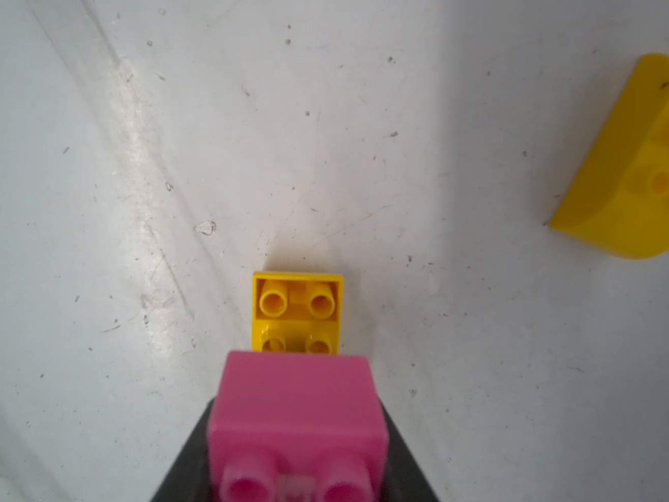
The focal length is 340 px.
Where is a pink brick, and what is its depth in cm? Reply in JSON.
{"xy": [296, 428], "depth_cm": 6.3}
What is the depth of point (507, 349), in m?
0.15
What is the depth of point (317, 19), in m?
0.12
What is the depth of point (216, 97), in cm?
12.1
